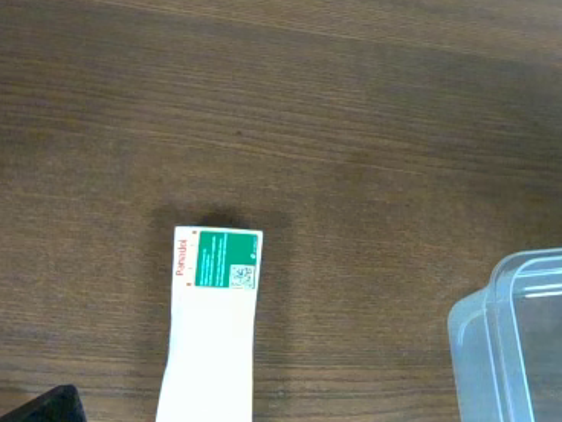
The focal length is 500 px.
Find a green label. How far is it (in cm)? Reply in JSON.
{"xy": [226, 248], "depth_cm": 28.7}
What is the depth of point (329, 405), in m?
0.300
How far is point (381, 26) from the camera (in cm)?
38.3
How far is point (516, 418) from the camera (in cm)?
21.5
